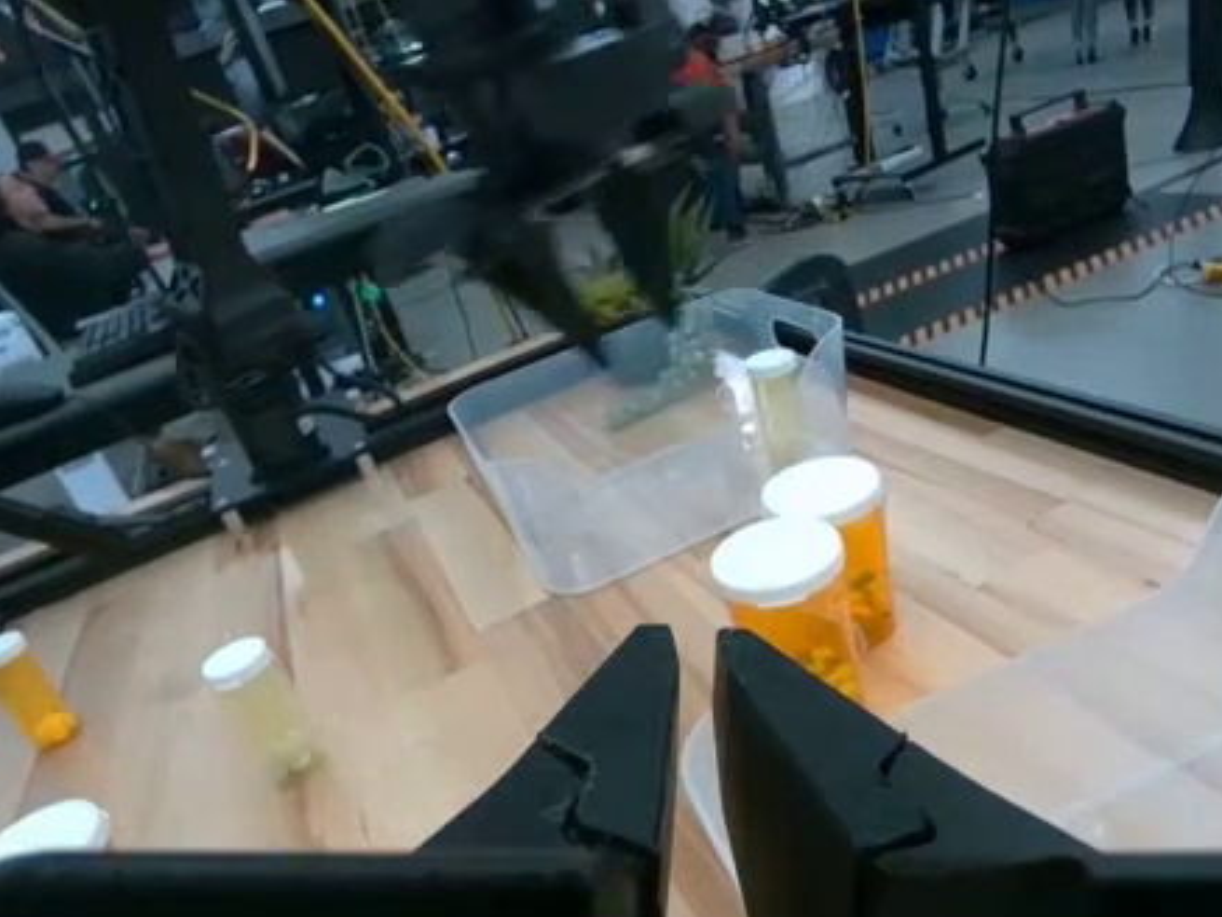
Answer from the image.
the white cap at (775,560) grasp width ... 44 mm
